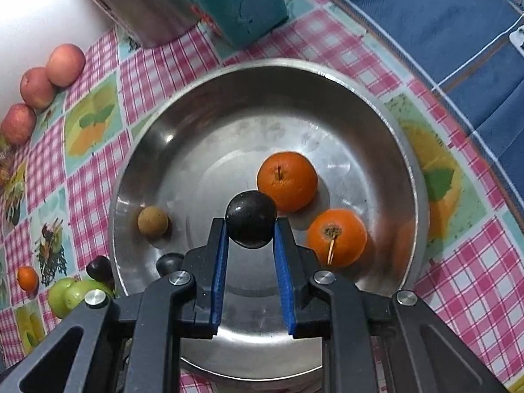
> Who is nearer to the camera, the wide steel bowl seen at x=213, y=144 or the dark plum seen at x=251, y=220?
the dark plum
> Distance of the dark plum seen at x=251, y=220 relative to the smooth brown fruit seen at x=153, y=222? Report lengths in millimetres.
120 millimetres
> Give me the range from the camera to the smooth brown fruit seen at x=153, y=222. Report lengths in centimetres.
20.3 centimetres
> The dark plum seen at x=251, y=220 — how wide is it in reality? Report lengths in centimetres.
2.2 centimetres
